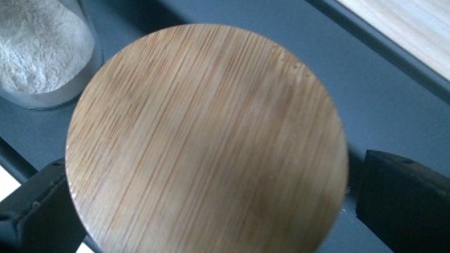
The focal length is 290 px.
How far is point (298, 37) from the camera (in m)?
0.18
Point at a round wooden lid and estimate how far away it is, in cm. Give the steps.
Location: (207, 152)
Edges: (67, 161), (347, 161)
Span in pixels = 347 - 67 = 280 px
Real span ≈ 6.8 cm
Depth = focal length · real span / span in pixels = 290 · 6.8 / 280 = 7.0 cm
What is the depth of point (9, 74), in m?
0.12
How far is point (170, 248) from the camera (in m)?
0.06
